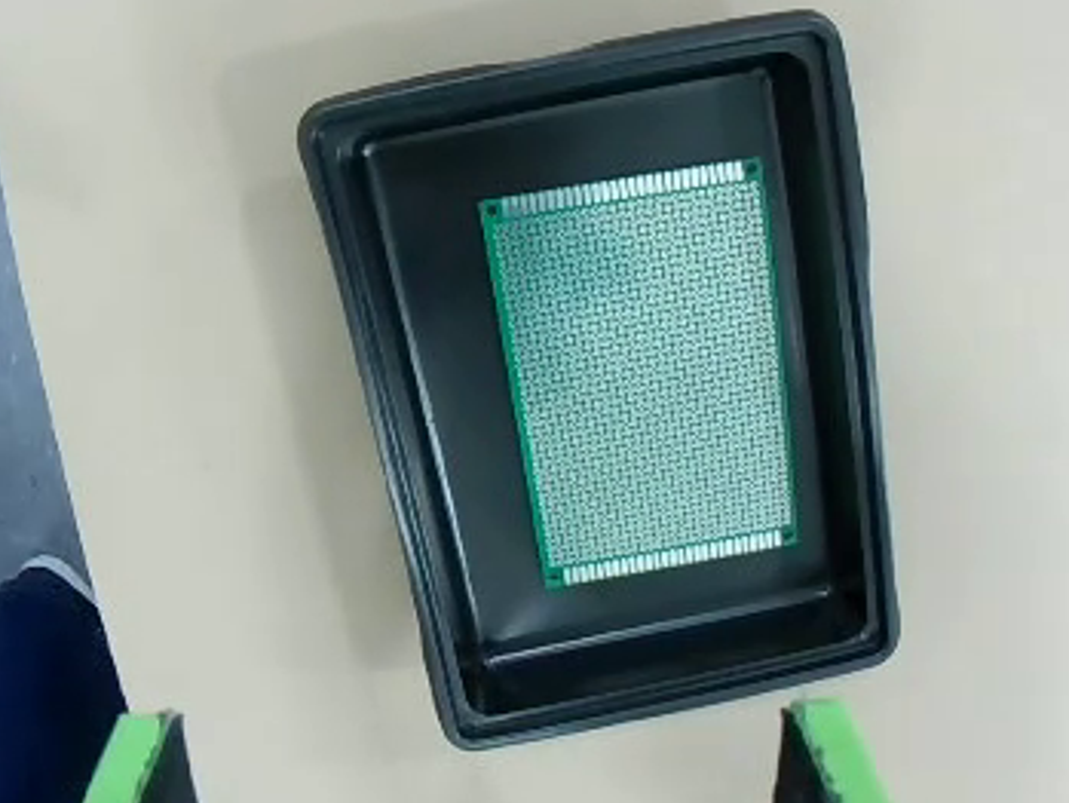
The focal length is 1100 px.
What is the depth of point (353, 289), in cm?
27.4
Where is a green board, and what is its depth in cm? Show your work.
Location: (629, 283)
Endpoints: (514, 395), (780, 351)
Size in the image = √((780 − 514)² + (395 − 351)²) = 270 px
Real size ≈ 7.8 cm
Distance from the camera = focal length × real size ÷ size in the image = 1100 × 7.8 ÷ 270 = 31.8 cm
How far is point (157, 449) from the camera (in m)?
0.318
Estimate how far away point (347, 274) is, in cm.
27.2
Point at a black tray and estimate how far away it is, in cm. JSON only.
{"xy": [528, 660], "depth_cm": 33.5}
